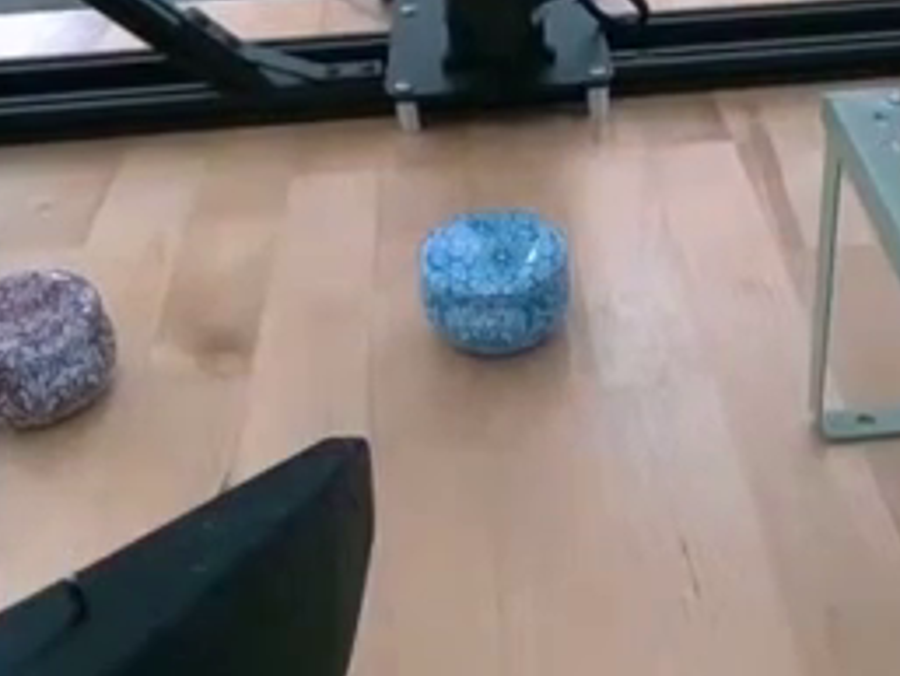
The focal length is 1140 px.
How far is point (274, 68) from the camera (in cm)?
63.0
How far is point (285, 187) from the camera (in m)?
0.583
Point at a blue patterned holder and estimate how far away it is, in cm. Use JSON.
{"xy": [495, 253], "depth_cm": 46.4}
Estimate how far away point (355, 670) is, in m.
0.353
